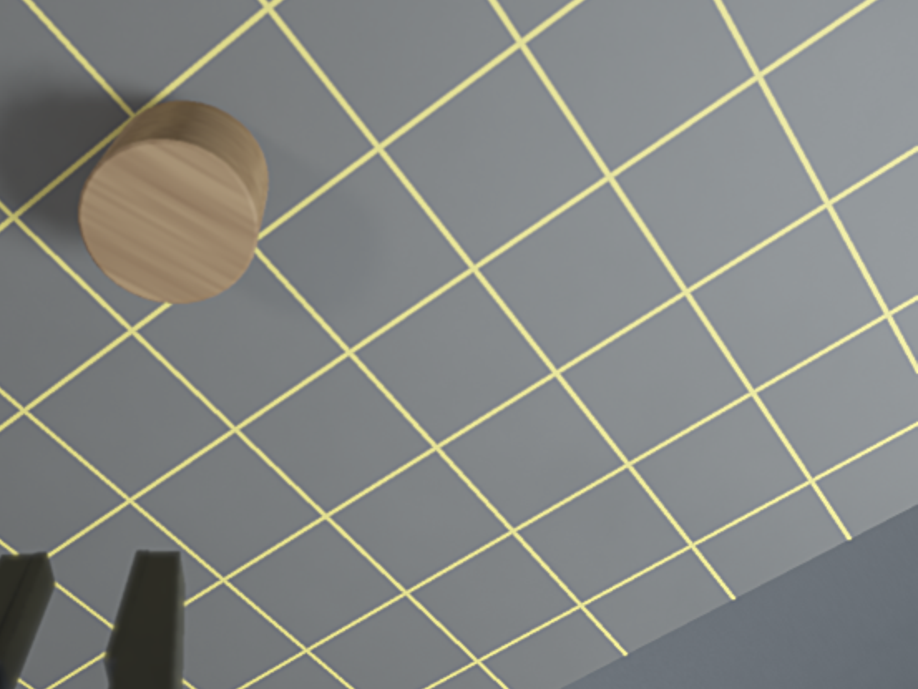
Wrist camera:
> How far ahead of your fingertips is the cylinder, counting only the way the gripper faces, in millimetres? Answer in JSON.
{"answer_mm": 86}
> I'm trying to aim at pixel (37,58) — tell me the sideways and up/down shift. Measure in millimetres. Answer in JSON. Use signs: + is right and down.
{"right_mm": -37, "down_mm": -40}
> Please tell me how far I should go up or down in the end effector's frame to center on the cylinder. Measure in millimetres. Answer in JSON. Positive means down.
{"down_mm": -17}
> How distant is pixel (797,342) from the gripper fingertips, in millimetres? Answer in JSON.
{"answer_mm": 201}
